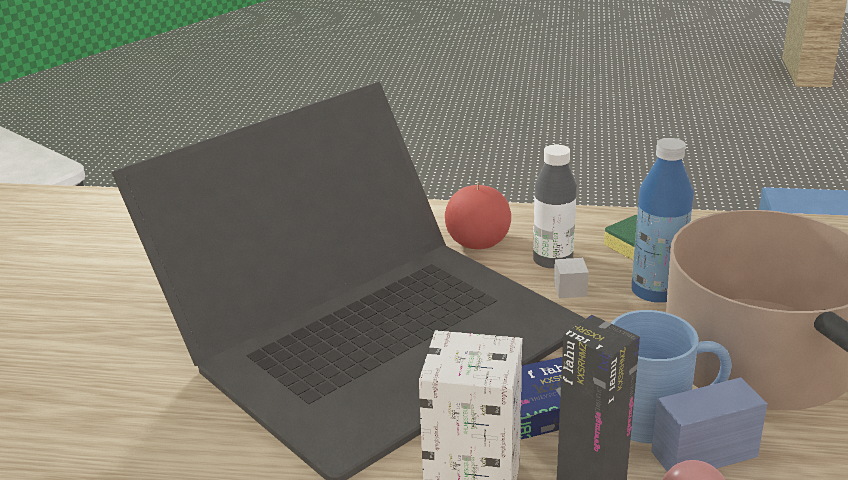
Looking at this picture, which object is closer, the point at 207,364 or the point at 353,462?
the point at 353,462

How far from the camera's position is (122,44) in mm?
4139

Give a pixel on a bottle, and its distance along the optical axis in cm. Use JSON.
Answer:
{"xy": [554, 208], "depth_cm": 116.0}

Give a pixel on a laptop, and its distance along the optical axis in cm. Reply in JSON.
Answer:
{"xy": [319, 276], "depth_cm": 113.1}

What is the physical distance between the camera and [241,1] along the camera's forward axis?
454.3cm

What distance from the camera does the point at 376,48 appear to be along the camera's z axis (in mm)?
4005

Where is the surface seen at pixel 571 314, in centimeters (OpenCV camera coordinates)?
(16.2, 8.2, 109.3)

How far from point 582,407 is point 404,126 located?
8.499 feet

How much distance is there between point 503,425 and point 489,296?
0.338 meters

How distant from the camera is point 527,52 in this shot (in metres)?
3.905

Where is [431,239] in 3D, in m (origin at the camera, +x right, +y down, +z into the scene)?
(0.009, -0.001, 1.225)

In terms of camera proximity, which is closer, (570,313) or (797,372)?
(797,372)

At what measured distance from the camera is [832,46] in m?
3.408

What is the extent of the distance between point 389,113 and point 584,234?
0.961 feet

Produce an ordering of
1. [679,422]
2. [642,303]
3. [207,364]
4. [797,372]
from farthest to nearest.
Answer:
[642,303] > [207,364] > [797,372] > [679,422]

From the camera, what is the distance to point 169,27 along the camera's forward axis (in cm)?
429.0

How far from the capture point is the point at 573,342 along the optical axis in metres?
0.751

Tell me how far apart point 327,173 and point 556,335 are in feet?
1.068

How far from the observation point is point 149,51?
4063 mm
